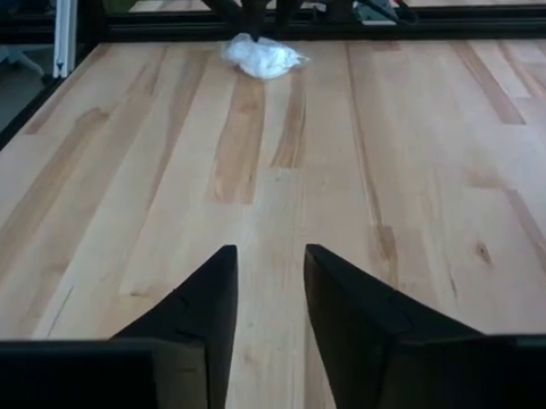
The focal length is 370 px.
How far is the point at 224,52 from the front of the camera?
51.3cm

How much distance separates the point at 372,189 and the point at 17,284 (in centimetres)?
28.9

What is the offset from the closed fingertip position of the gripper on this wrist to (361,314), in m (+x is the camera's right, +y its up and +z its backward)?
(0.015, -0.002, 0.041)

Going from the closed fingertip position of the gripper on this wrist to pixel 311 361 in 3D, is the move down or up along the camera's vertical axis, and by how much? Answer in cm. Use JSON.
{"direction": "down", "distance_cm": 7.6}

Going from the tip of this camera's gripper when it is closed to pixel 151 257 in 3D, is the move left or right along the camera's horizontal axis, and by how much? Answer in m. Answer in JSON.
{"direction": "left", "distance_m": 0.093}

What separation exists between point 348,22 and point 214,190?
13.86 inches

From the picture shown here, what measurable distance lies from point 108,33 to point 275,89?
299 millimetres

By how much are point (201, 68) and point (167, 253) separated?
0.300 metres

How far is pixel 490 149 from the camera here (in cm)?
36.1

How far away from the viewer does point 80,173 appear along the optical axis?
34.0 cm

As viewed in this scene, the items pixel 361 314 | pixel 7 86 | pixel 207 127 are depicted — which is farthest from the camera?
pixel 7 86

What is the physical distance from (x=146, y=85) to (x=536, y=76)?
1.529 feet

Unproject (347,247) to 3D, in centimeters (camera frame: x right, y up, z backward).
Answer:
(5.5, -3.2, -28.2)

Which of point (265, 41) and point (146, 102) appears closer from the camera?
point (146, 102)

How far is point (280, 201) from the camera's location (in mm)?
314

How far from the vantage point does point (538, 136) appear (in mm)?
374

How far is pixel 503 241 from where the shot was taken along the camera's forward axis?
0.937 ft

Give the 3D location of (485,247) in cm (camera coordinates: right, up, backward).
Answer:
(15.4, -3.1, -28.2)

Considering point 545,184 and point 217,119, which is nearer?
point 545,184

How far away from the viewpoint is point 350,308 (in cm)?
7.4

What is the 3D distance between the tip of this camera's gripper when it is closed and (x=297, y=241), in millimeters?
177

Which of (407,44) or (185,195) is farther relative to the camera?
(407,44)

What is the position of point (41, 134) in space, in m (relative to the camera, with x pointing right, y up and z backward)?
(-0.253, 0.077, -0.383)

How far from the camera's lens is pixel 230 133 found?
0.382m

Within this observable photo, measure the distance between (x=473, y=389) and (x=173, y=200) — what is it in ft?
0.964

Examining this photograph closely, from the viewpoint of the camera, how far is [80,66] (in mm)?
494

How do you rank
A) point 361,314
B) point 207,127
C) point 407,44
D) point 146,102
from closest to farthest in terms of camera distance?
point 361,314 → point 207,127 → point 146,102 → point 407,44
